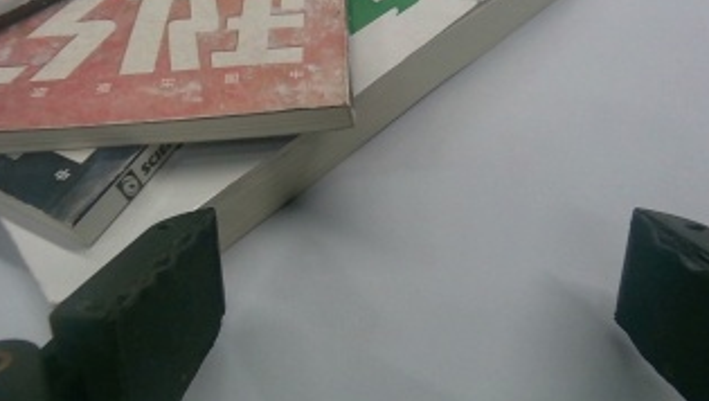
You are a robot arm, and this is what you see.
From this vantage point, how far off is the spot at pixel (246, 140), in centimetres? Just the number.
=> 11.1
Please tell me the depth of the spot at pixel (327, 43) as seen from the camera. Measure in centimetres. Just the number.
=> 10.7
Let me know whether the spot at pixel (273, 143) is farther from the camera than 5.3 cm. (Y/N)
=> Y
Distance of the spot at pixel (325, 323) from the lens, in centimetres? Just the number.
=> 10.6
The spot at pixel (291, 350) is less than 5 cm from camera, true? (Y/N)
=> N
